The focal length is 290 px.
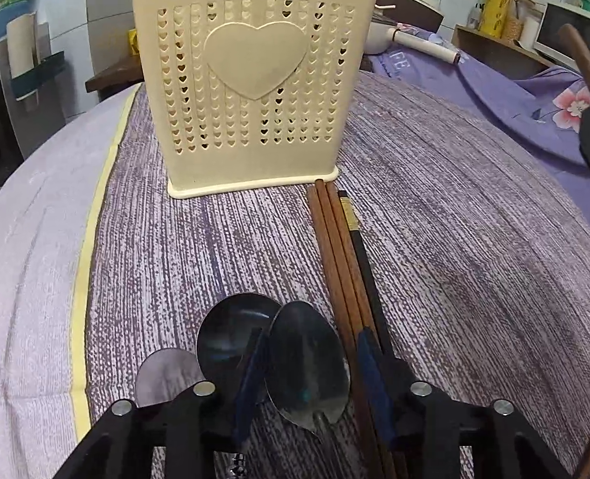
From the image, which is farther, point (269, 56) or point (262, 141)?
point (262, 141)

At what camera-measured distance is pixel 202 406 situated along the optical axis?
6.6cm

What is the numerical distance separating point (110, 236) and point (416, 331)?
0.20m

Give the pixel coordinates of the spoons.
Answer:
[307, 365]

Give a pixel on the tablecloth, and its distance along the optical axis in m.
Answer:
[474,240], 0.186 m

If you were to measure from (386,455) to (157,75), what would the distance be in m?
0.22

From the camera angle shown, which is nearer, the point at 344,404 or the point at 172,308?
the point at 344,404

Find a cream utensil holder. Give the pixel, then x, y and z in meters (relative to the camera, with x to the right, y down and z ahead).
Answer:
[251, 87], at (-0.027, -0.090, 0.151)

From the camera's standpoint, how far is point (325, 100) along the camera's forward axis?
169 millimetres

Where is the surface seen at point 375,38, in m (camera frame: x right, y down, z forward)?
(0.198, -0.526, 0.587)

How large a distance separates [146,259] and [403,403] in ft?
0.51

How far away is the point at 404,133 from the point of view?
298 millimetres

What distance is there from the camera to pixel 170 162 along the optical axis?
178mm

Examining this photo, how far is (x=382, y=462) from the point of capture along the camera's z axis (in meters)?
0.09

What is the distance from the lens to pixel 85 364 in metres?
0.11

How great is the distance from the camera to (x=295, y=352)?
0.11 metres

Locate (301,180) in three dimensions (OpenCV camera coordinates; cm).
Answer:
(0.5, -4.5, 21.3)

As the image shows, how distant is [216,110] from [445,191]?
193mm

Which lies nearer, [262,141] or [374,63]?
[262,141]

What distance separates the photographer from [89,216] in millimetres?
183

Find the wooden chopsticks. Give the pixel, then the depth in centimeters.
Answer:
(334, 259), 16.2 centimeters
